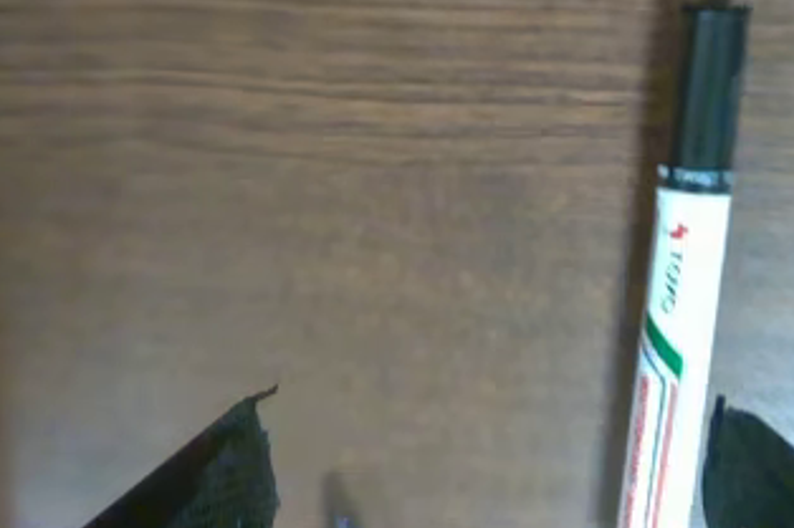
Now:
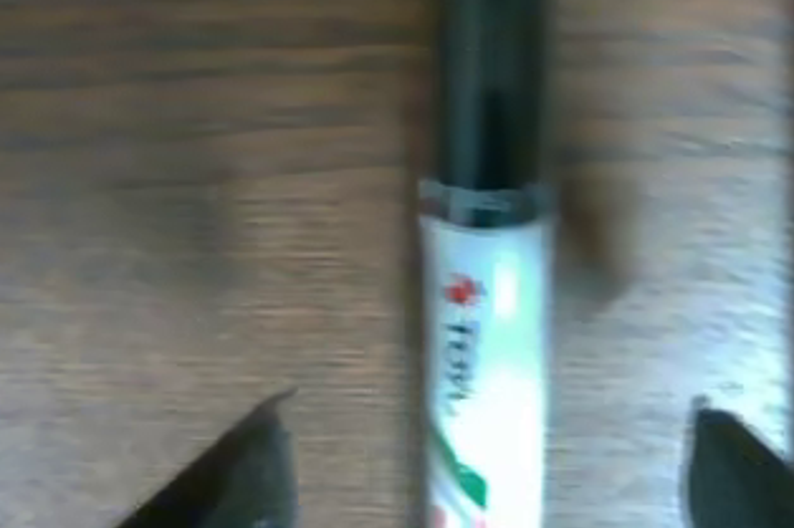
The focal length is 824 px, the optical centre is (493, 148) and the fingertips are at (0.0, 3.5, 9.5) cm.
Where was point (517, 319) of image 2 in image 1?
[710, 253]
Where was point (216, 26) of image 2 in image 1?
[541, 75]
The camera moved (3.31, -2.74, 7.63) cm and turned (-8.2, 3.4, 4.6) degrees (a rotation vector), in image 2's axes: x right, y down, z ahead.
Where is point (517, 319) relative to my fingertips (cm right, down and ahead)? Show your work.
Match in image 1: (710, 253)
Lens distortion: small
Without the rotation = (710, 253) rotated by (8.2, -3.4, -4.6) degrees = (660, 119)
Parallax in y = 119 − 319 = -200 px
Pixels from centre = 119 − 148 = -29 px
Depth = (focal length × move down − pixels from centre × move ahead) / parallax = (824 × (-2.74) − (-29) × 7.63) / (-200) = (-2257.76 − (-221.27)) / (-200) = -2036.49 / (-200) = 10.2 cm
Right of the camera = (x − centre x) × depth / focal length = (517 − 493) × 10.2 / 824 = 0.3 cm
Down from the camera = (y − centre y) × depth / focal length = (319 − 148) × 10.2 / 824 = 2.1 cm
From the fingertips = (right, down, depth) − fingertips = (0.3, 2.1, 10.2) − (0.0, 3.5, 9.5) = (0.3, -1.4, 0.7) cm
Between the fingers? maybe
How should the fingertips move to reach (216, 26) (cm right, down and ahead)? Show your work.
Match in image 1: (541, 75)
Lens distortion: small
Without the rotation = (541, 75) rotated by (8.2, -3.4, -4.6) degrees = (482, -48)
Parallax in x = 482 − 216 = 266 px
Pixels from centre = 482 − 493 = -11 px
Depth = (focal length × move right − pixels from centre × move ahead) / parallax = (824 × 3.31 − (-11) × 7.63) / 266 = (2727.44 − (-83.93)) / 266 = 2811.37 / 266 = 10.6 cm
Right of the camera = (x − centre x) × depth / focal length = (216 − 493) × 10.6 / 824 = -3.6 cm
Down from the camera = (y − centre y) × depth / focal length = (26 − 148) × 10.6 / 824 = -1.6 cm
From the fingertips = (right, down, depth) − fingertips = (-3.6, -1.6, 10.6) − (0.0, 3.5, 9.5) = (-3.6, -5.1, 1.1) cm
Between the fingers? no
